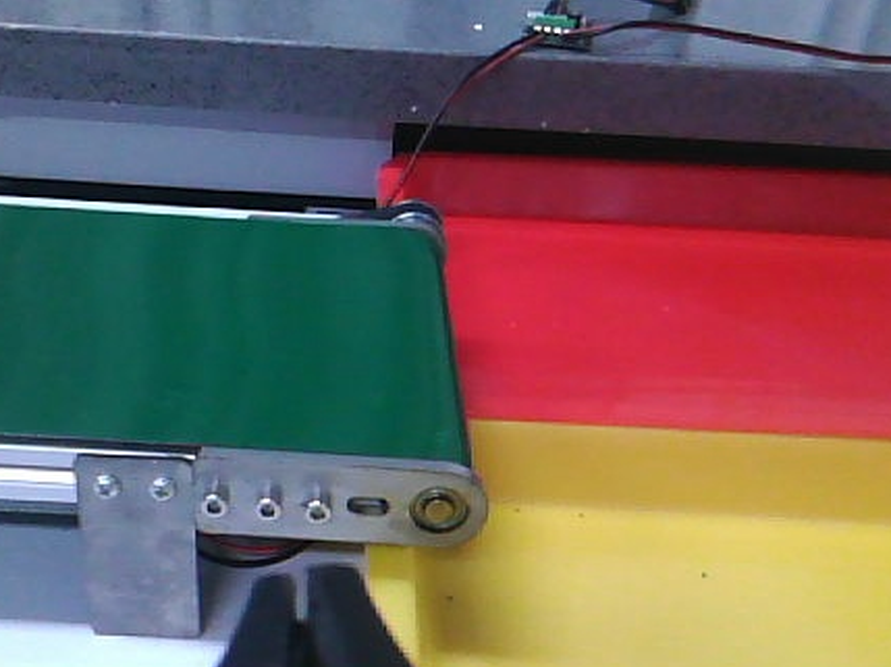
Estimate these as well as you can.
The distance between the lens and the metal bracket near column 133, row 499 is 29.1 cm.
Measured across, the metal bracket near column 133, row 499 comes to 3.4 cm.
